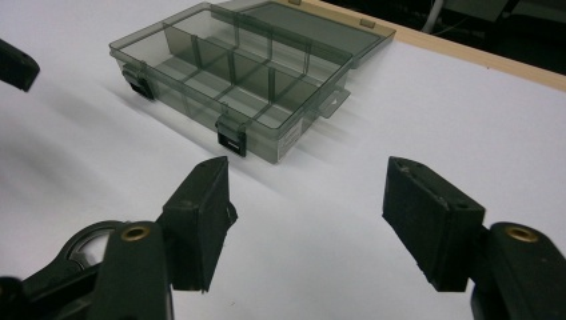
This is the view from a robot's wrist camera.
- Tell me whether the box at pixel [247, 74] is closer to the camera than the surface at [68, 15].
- Yes.
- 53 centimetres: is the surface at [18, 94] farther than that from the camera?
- No.
